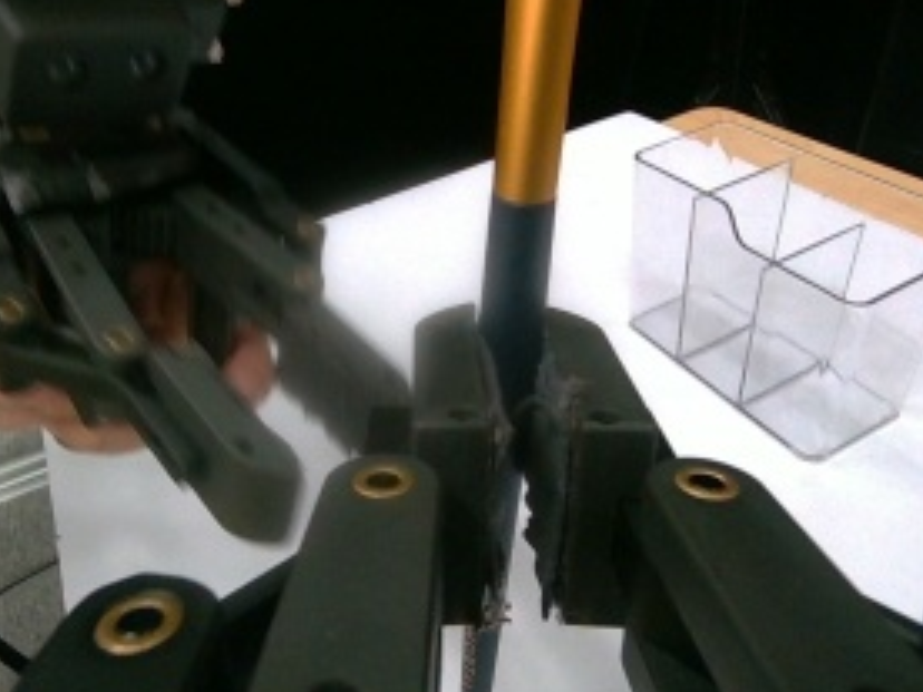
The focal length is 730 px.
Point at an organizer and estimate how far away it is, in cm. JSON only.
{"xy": [824, 356], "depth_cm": 28.1}
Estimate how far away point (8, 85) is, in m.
0.17
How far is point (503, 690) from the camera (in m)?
0.26
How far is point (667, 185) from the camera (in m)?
0.33
